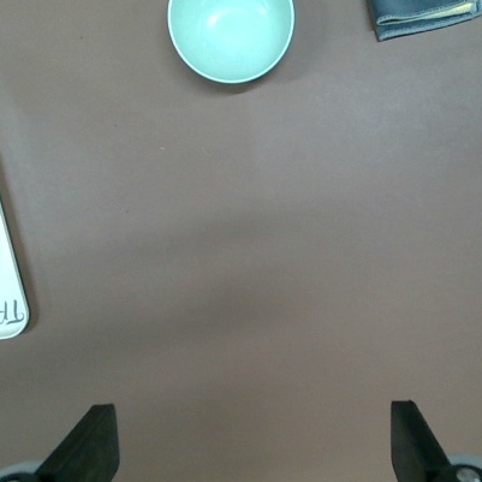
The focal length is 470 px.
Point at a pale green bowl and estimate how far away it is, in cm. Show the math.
Position in the image: (231, 6)
Edge pixels: (167, 16), (293, 16)
Span in the image = 293 − 167 = 126 px
True span ≈ 13.6 cm
Distance from the camera = focal length × true span ÷ span in the image = 470 × 13.6 ÷ 126 = 50.7 cm
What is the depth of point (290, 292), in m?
0.593
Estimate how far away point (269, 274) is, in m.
0.590
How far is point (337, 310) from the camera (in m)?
0.595
